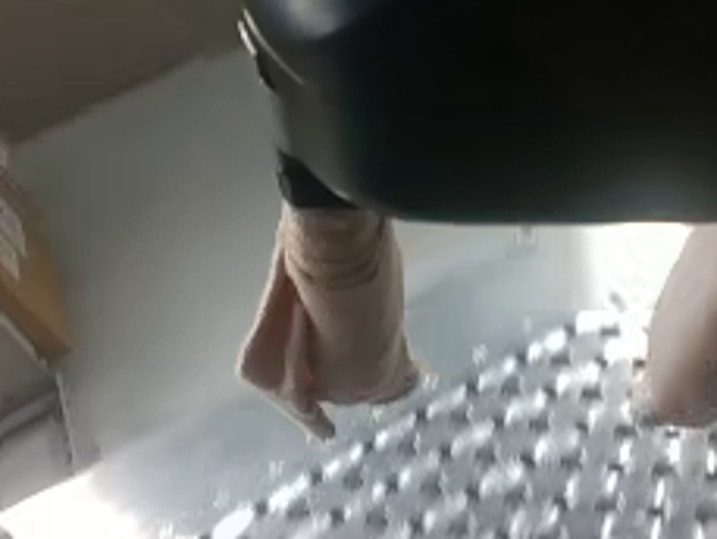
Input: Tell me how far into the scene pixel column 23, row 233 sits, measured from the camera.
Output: Roughly 173.0 cm from the viewpoint.
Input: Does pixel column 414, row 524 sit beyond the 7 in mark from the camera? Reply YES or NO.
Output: YES
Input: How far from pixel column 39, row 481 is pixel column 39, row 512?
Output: The distance is about 116.5 cm.
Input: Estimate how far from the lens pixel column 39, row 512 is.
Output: That's 34.7 cm.
